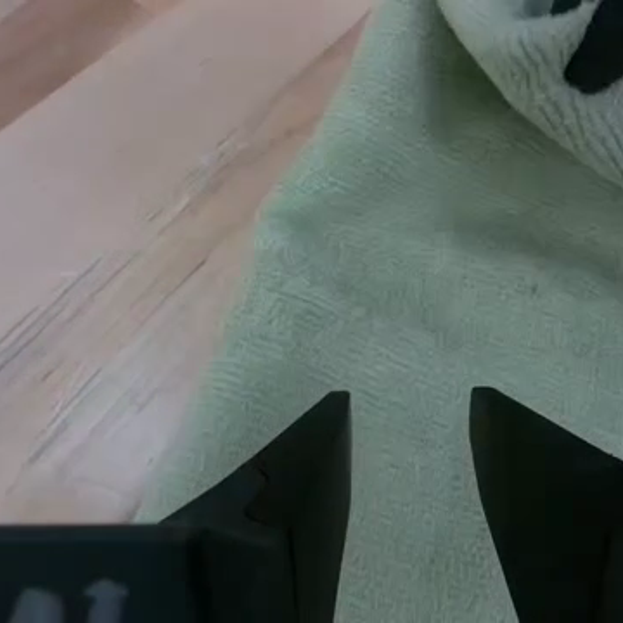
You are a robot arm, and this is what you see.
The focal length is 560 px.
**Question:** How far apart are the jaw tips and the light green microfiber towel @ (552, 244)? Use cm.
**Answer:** The fingertips are 8.3 centimetres from the light green microfiber towel @ (552, 244).

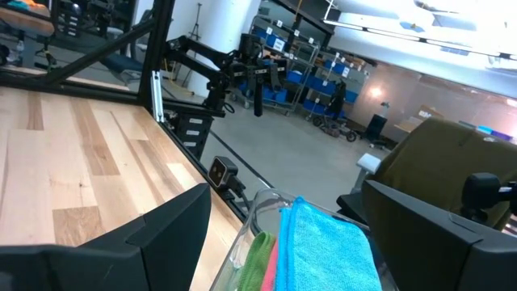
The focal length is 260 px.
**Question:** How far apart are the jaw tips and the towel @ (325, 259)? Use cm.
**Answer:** The fingertips are 15.6 centimetres from the towel @ (325, 259).

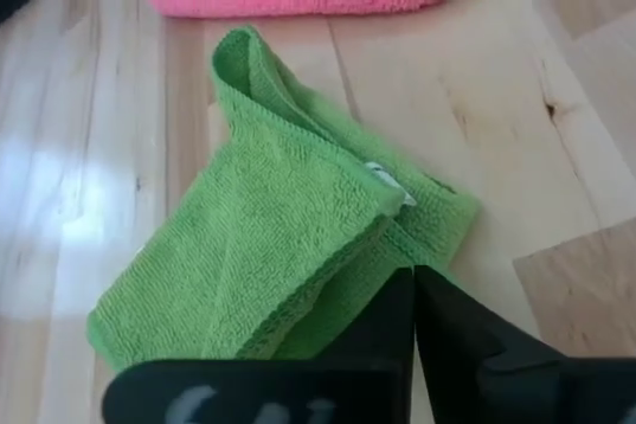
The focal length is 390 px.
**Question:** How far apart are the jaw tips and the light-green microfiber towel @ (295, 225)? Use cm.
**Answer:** The fingertips are 4.6 centimetres from the light-green microfiber towel @ (295, 225).

